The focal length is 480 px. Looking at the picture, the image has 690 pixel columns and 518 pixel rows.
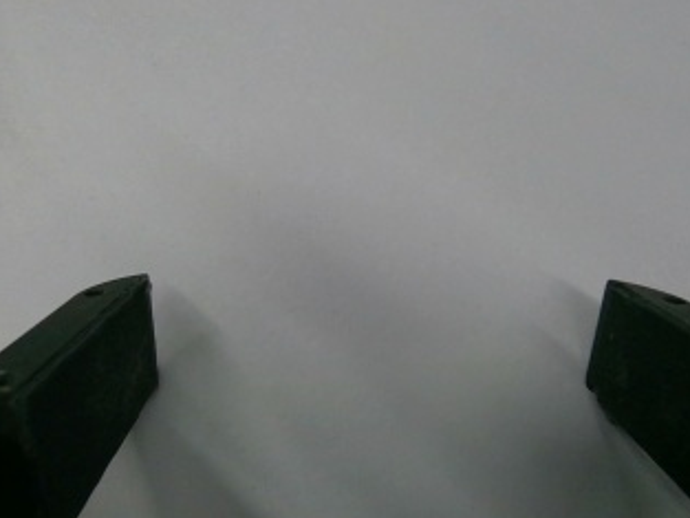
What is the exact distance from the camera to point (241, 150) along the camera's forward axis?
0.432ft

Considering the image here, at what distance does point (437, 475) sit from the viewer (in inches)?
3.96

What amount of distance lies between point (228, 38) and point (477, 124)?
0.080 metres

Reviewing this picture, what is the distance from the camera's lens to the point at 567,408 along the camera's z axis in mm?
106

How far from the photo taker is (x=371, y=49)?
5.80 inches

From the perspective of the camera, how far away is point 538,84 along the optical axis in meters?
0.145

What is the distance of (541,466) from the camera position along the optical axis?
0.335ft

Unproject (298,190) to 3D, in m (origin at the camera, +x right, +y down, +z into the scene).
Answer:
(-0.012, -0.018, 0.127)

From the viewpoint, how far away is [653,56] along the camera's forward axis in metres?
0.152

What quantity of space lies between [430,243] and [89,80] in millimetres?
112

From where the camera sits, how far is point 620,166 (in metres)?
0.132

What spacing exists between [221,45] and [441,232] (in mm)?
89

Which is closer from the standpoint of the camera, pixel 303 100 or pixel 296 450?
pixel 296 450

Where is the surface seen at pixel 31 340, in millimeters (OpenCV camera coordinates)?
(-42, 11, 62)

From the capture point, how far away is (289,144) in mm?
131

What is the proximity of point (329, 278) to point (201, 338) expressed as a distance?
33 millimetres

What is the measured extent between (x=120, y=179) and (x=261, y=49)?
58 mm

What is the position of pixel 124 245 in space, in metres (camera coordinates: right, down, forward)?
(-0.056, -0.003, 0.119)

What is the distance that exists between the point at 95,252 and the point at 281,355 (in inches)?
2.15

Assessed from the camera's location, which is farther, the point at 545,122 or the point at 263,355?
the point at 545,122

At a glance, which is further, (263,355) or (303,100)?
(303,100)
